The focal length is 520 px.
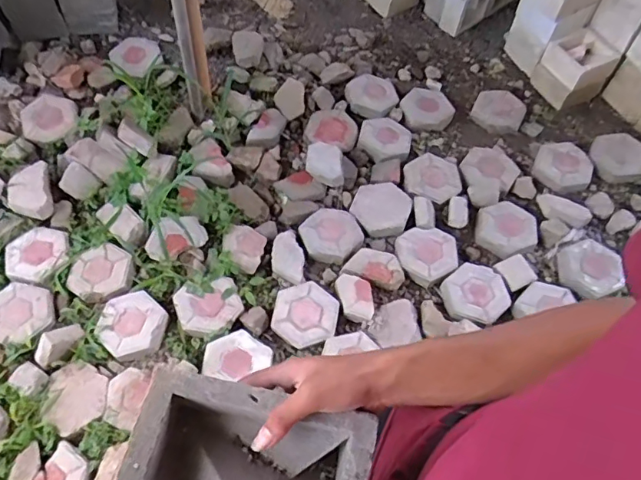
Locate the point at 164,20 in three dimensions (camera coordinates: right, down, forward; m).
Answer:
(-0.667, -0.936, 2.250)

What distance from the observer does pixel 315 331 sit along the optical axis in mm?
1582

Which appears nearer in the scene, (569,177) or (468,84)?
(569,177)

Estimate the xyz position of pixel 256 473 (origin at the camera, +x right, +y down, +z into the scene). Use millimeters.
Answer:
(-55, 201, 436)

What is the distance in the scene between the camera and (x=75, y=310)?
5.121 ft

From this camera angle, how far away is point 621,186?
82.13 inches

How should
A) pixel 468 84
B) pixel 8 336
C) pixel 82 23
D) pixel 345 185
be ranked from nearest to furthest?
1. pixel 8 336
2. pixel 345 185
3. pixel 82 23
4. pixel 468 84

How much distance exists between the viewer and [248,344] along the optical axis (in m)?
1.54

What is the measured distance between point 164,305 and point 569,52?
1.89m

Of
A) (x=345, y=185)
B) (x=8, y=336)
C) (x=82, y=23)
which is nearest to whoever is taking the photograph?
(x=8, y=336)

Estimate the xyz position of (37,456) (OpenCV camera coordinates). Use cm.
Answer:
(-76.3, 58.4, 135.4)

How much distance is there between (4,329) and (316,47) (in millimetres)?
1569

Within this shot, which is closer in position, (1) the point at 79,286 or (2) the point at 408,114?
(1) the point at 79,286

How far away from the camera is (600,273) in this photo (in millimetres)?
1802

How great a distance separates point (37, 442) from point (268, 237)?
35.64 inches

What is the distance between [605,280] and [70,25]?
2204 millimetres

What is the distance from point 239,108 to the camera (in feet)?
6.45

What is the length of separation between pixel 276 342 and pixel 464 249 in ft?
2.45

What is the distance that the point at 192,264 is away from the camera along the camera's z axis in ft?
5.46

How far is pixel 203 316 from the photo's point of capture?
1585mm

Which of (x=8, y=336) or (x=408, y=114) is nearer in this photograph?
(x=8, y=336)

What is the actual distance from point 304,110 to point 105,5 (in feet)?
2.84

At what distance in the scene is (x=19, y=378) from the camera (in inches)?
57.19
